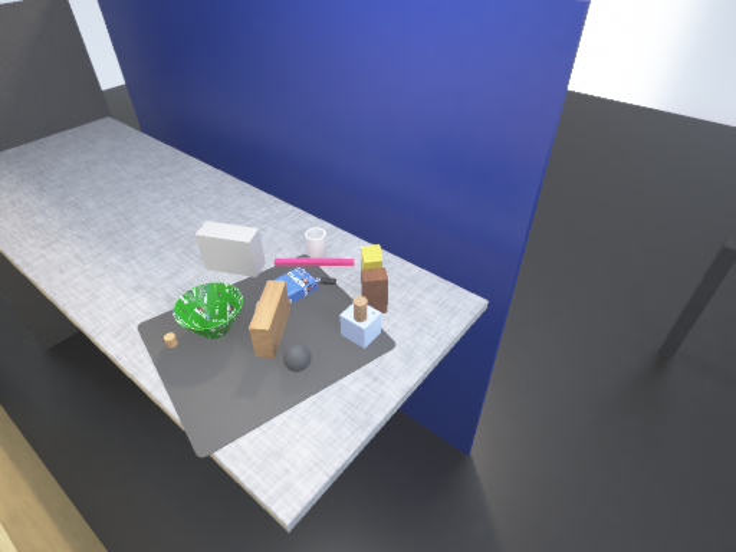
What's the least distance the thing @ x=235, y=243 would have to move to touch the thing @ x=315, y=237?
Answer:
0.11 m.
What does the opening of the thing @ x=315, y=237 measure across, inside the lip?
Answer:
0.04 m.
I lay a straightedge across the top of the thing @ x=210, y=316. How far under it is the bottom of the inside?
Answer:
0.07 m.
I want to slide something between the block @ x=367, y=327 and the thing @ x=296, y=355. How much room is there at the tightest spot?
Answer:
0.09 m.
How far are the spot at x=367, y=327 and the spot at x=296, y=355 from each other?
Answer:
0.15 m.
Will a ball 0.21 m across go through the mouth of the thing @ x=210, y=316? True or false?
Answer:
False.
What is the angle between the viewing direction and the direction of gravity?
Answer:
49°.
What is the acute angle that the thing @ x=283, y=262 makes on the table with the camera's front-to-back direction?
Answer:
89°.
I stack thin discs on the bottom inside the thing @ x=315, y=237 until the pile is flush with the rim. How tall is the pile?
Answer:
0.05 m.
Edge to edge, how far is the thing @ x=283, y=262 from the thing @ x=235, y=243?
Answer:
0.02 m.
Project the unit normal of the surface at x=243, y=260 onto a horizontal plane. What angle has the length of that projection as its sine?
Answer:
90°.
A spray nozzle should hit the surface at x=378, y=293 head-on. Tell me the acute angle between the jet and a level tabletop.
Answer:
0°.
